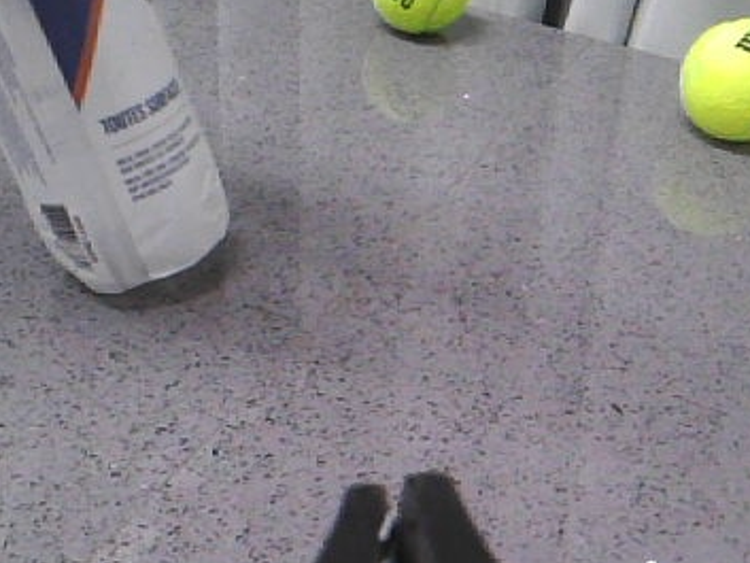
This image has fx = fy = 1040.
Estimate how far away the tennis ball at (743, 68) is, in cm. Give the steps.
Physical span ≈ 6.7 cm
Opposite edges: (743, 18), (743, 141)
Span in the image = 141 - 18 = 123 px
Depth = focal length * physical span / span in the image = 1040 * 6.7 / 123 = 56.7 cm
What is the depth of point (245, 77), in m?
0.603
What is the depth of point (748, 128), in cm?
57.8
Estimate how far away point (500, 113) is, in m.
0.600
